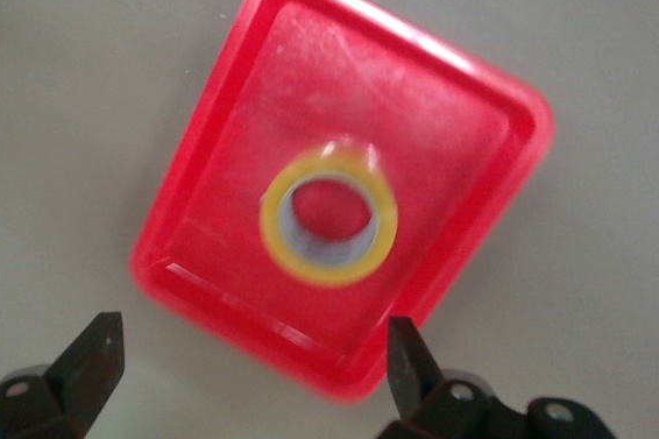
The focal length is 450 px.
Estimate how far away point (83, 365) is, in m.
0.12
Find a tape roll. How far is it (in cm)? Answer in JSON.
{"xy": [316, 260], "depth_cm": 41.0}
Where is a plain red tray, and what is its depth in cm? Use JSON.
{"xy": [318, 68], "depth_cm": 38.9}
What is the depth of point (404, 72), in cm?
37.6
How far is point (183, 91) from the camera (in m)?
0.42
